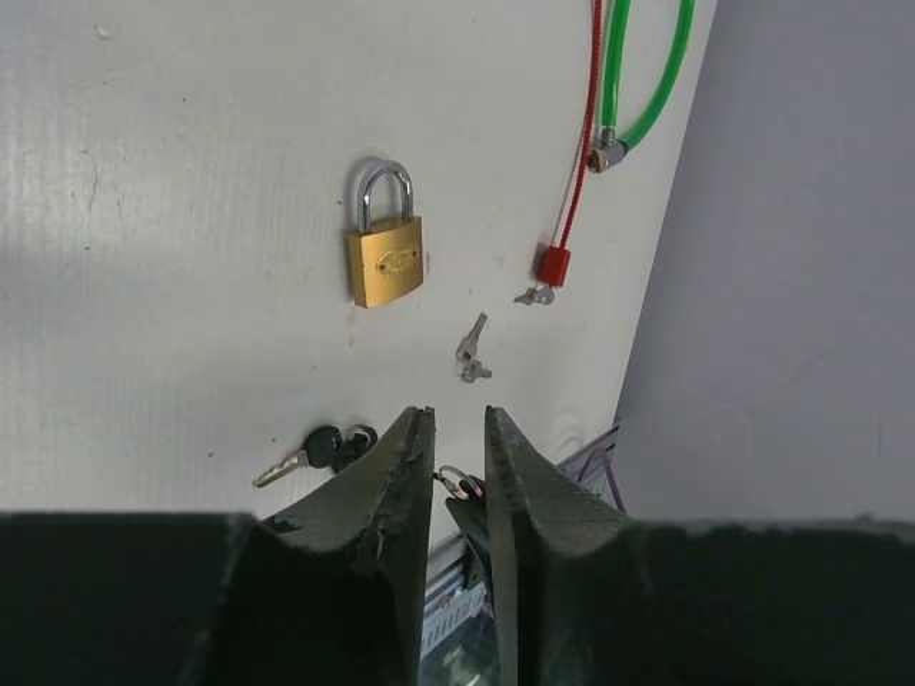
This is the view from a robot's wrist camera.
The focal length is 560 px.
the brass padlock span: 7 centimeters.
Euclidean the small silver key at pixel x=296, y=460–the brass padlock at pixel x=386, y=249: 12 centimeters.
